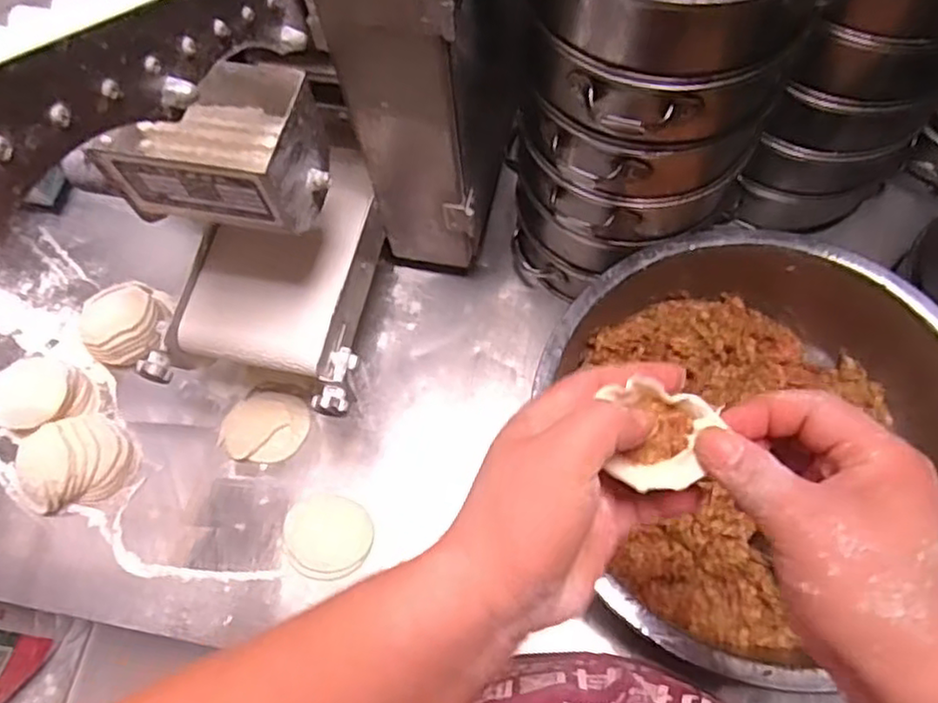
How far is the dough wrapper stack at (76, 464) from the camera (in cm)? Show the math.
Opposite edges: (16, 478), (136, 448)
True size: about 11.4 cm
Size in pixels = sqrt((136 - 16)^2 + (478 - 448)^2) = 124 px
Focal length: about 690 px
Depth = focal length * true size / size in pixels = 690 * 11.4 / 124 = 63.4 cm
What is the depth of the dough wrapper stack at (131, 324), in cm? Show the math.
Opposite edges: (78, 317), (171, 317)
True size: about 9.3 cm
Size in pixels = 171 - 78 = 93 px
Depth = focal length * true size / size in pixels = 690 * 9.3 / 93 = 69.0 cm
